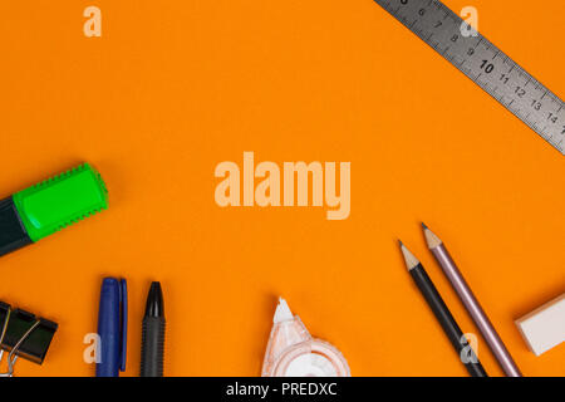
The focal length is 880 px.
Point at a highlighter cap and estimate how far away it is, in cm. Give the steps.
Pixel: (60, 201)
Endpoints: (20, 219), (103, 181)
Size in the image = √((103 − 20)² + (219 − 181)²) = 91 px
Actual size ≈ 4.2 cm
Depth = focal length × actual size / size in the image = 880 × 4.2 / 91 = 40.6 cm
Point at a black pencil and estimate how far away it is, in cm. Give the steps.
Pixel: (443, 314)
Endpoints: (399, 241), (480, 376)
Size in the image = √((480 − 399)² + (376 − 241)²) = 157 px
Actual size ≈ 7.5 cm
Depth = focal length × actual size / size in the image = 880 × 7.5 / 157 = 42.0 cm
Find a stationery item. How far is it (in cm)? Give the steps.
Pixel: (471, 303)
Endpoints: (422, 224), (515, 376)
Size in the image = √((515 − 422)² + (376 − 224)²) = 178 px
Actual size ≈ 8.6 cm
Depth = focal length × actual size / size in the image = 880 × 8.6 / 178 = 42.5 cm
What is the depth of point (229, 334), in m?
0.43
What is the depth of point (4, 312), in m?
0.42
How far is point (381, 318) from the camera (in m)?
0.43
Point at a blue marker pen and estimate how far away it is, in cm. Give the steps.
Pixel: (112, 327)
Endpoints: (111, 376), (114, 279)
Size in the image = √((114 − 111)² + (376 − 279)²) = 97 px
Actual size ≈ 4.6 cm
Depth = focal length × actual size / size in the image = 880 × 4.6 / 97 = 41.7 cm
